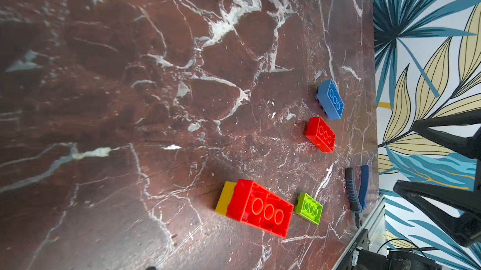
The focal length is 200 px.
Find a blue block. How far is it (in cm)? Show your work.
Position in the image: (329, 98)
Endpoints: (321, 82), (339, 118)
Size in the image = √((339 - 321)² + (118 - 82)²) = 40 px
Real size ≈ 7.0 cm
Distance from the camera = focal length × real size / size in the image = 200 × 7.0 / 40 = 35.0 cm
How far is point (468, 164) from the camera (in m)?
0.528
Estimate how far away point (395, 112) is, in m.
0.614
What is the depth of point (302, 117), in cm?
31.7
